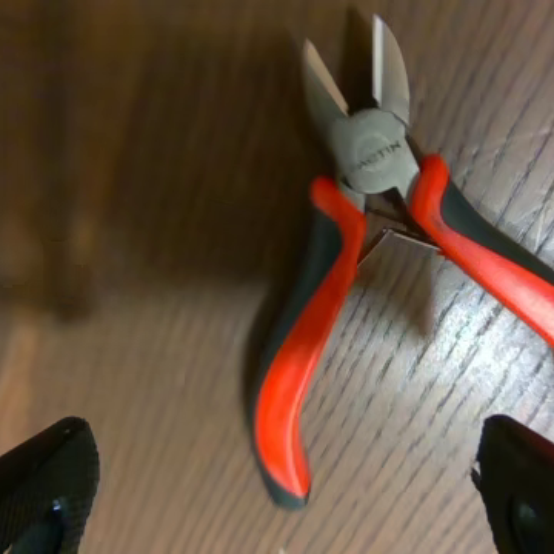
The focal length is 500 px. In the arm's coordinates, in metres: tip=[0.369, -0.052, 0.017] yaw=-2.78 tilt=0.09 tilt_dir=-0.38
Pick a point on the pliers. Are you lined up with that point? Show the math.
Pliers: at (380, 166)
Where the gripper would land: (283, 402)
Error right in the image ~ 0.018 m
Error up in the image ~ 0.052 m
Image right, in the arm's axes = (cos(yaw), sin(yaw)) = (cos(-2.78), sin(-2.78)) = (-0.935, -0.354)
Image up, in the arm's axes = (-sin(yaw), cos(yaw)) = (0.354, -0.935)
Move = error right * image right + error up * image up = 0.018 * (-0.935, -0.354) + 0.052 * (0.354, -0.935) = (0.002, -0.055) m
New position = tip + move = (0.369, -0.052) + (0.002, -0.055) = (0.371, -0.107) m
Length of the move = sqrt(0.002**2 + (-0.055)**2) = 0.055 m
Lined up (within 0.02 m)? 0.055 >= 0.02, so no
